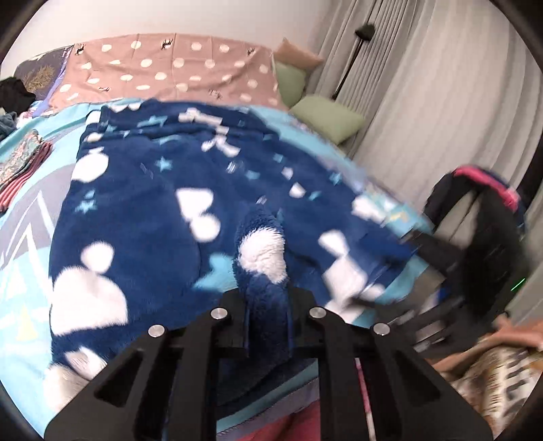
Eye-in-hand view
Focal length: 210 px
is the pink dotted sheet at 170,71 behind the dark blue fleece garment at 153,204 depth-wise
Yes
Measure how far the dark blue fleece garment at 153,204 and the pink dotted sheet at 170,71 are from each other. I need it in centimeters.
~116.9 centimeters
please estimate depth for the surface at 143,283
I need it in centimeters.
~10.7 centimeters
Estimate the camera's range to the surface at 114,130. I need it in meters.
~0.247 meters
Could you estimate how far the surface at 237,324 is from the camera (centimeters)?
~7.4 centimeters
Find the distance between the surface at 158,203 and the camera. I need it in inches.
~6.6 inches
